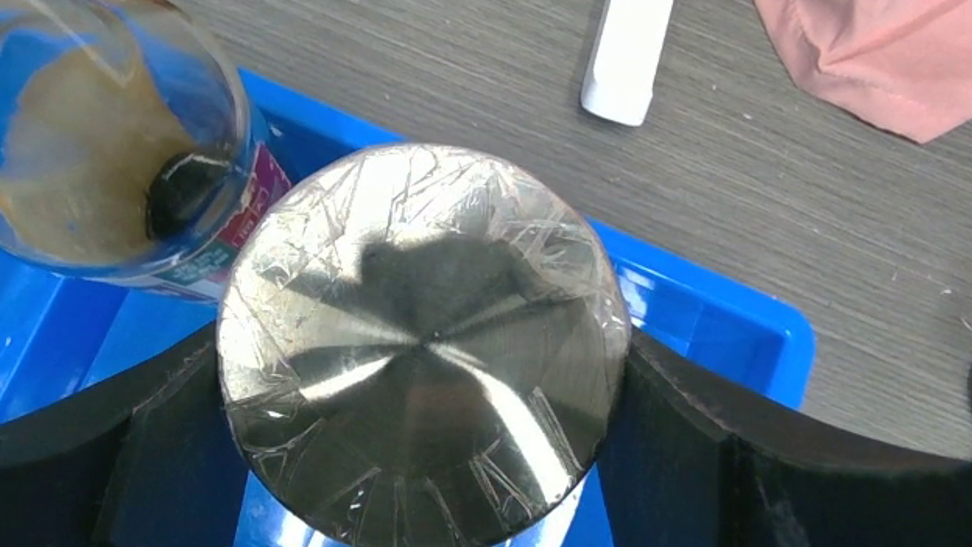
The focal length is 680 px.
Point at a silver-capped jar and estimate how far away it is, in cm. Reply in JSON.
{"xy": [426, 324], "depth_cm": 10.9}
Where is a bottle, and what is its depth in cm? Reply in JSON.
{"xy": [72, 92], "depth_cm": 12.1}
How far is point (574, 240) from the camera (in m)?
0.11
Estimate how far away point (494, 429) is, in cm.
10.8
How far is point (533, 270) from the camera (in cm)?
11.1
